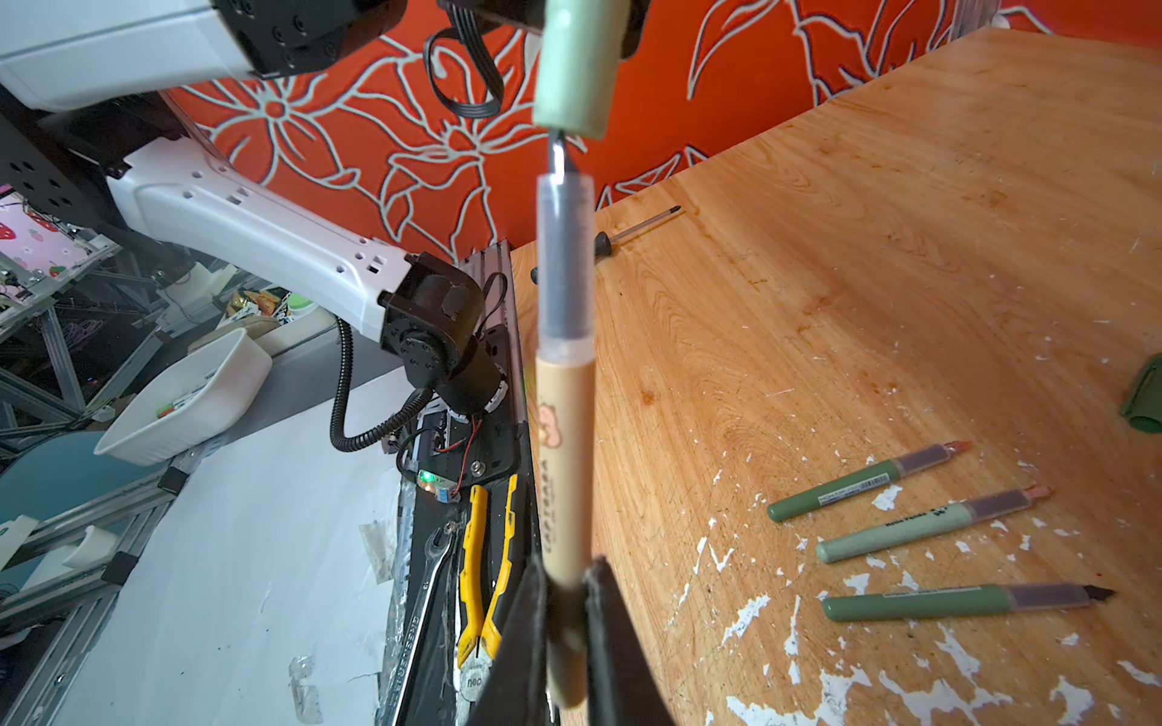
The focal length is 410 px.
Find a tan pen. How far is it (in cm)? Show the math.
Position in the image: (575, 510)
Endpoints: (539, 421), (593, 421)
Span in pixels = 593 − 539 = 54 px
Real span ≈ 1.1 cm
Distance from the camera = focal length × real span ÷ span in pixels = 410 × 1.1 ÷ 54 = 8.4 cm
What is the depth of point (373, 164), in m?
0.588
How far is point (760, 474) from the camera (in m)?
0.289
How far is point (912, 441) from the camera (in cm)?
26.6
